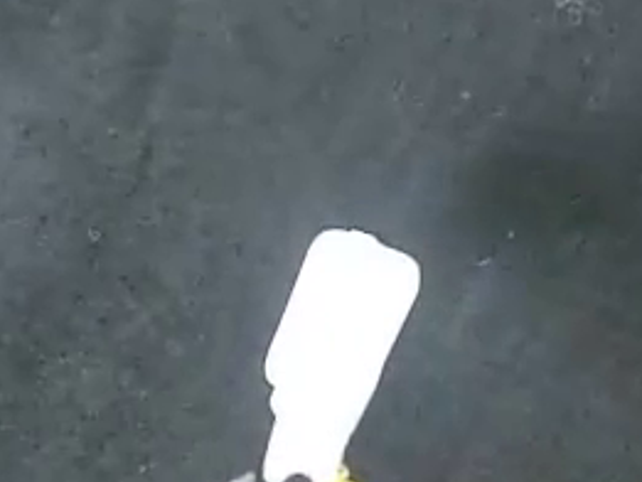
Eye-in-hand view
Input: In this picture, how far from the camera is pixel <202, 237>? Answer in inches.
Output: 7.8 in
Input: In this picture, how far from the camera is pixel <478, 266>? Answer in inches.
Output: 7.9 in
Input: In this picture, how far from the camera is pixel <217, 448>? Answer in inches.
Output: 8.2 in
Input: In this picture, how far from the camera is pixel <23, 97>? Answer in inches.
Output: 7.5 in
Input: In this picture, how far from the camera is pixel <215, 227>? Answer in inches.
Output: 7.8 in
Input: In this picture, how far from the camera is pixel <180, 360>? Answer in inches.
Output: 8.0 in
